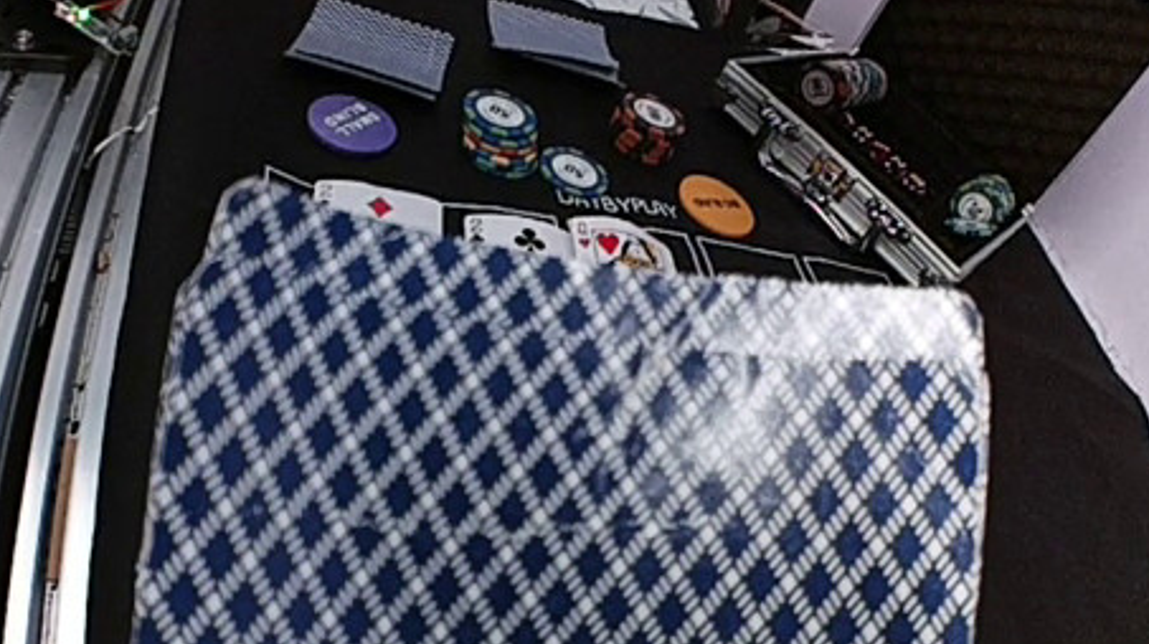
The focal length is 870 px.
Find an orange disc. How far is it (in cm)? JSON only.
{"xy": [711, 201], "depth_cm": 47.8}
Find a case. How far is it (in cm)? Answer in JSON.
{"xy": [1010, 69], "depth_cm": 55.4}
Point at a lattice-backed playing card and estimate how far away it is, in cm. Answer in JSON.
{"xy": [356, 41], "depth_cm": 44.7}
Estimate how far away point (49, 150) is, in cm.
34.7
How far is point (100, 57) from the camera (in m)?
0.387
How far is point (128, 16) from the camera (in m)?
0.416
